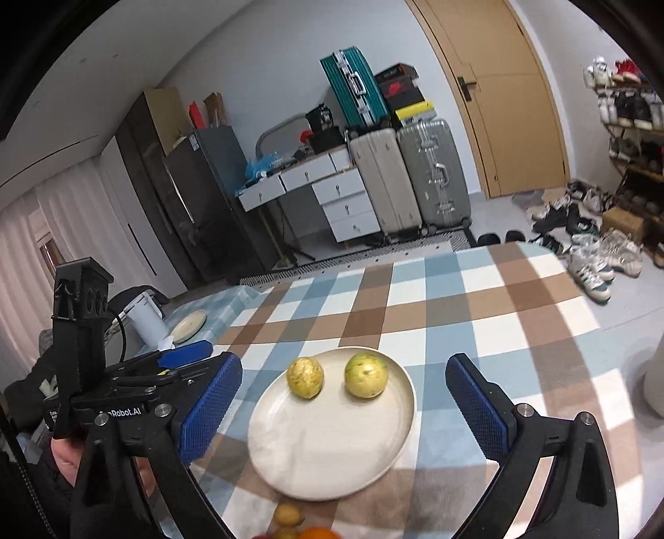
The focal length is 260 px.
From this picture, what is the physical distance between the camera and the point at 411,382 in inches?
9.26

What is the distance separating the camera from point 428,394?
24.0 cm

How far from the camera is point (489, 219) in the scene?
5.006ft

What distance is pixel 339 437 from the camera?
9.03 inches

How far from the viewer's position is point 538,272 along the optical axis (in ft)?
1.02

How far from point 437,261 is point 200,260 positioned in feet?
7.95

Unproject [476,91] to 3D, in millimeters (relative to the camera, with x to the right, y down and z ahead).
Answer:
(1035, -1529, 1343)

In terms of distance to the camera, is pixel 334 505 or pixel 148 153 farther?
pixel 148 153

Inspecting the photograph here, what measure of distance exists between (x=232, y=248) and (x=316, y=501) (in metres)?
2.15

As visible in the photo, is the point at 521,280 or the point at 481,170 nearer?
the point at 521,280

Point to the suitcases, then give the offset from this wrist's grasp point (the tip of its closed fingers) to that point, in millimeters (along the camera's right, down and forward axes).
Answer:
[415, 176], offset (448, -727, 1325)

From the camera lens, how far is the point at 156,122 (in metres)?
1.51

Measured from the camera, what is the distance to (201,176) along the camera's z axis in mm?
1690

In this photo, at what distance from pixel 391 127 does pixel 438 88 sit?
2.224 ft

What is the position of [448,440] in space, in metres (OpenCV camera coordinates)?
(0.095, 0.141, 0.187)

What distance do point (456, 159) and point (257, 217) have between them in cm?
162.8

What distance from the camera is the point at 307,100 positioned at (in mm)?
1668

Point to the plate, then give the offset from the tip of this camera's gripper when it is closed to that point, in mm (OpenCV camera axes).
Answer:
(332, 439), offset (-13, 122, 100)
